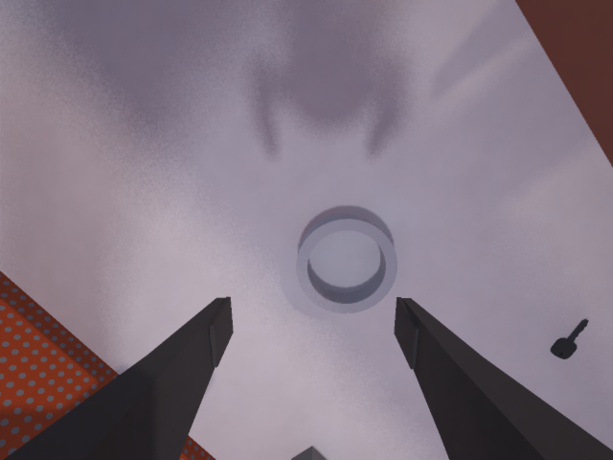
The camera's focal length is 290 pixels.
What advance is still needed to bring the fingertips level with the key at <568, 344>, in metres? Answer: 0.17m
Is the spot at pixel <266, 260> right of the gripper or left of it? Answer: left
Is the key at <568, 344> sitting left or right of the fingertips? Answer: right
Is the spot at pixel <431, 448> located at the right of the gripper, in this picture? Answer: yes
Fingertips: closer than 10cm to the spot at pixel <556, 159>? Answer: no
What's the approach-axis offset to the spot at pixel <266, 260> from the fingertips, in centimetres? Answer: 17cm
